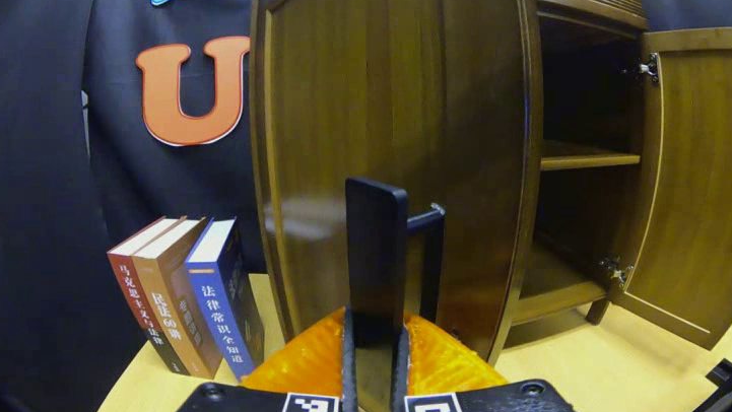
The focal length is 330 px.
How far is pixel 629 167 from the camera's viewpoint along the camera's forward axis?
1.278 ft

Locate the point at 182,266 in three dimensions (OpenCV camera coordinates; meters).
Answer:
(-0.248, 0.100, 0.385)

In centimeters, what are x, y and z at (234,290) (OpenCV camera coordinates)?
(-17.5, 13.2, 39.7)

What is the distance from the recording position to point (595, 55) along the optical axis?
411 millimetres

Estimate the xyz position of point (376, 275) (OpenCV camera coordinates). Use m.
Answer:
(0.003, 0.027, 0.109)

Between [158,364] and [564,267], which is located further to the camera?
[564,267]

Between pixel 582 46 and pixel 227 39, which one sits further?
pixel 227 39

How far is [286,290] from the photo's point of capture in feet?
1.21

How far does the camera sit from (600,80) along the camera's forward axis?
0.42 m

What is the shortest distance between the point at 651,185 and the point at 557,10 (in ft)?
1.04

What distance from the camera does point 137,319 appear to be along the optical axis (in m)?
0.35

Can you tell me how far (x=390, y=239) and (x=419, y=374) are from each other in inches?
1.95

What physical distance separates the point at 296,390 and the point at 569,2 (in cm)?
47.1

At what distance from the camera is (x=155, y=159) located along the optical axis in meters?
0.71

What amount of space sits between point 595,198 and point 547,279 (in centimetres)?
19.5

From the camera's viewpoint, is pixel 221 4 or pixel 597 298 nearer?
pixel 597 298

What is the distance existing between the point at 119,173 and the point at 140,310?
567 mm

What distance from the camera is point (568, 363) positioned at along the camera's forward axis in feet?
1.33

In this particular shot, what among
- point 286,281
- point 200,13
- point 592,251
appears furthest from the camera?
point 200,13

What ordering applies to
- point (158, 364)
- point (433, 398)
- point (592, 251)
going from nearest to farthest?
1. point (433, 398)
2. point (158, 364)
3. point (592, 251)

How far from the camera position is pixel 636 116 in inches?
14.00

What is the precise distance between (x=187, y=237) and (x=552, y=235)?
0.71 meters

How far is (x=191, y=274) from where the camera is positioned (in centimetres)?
33.1
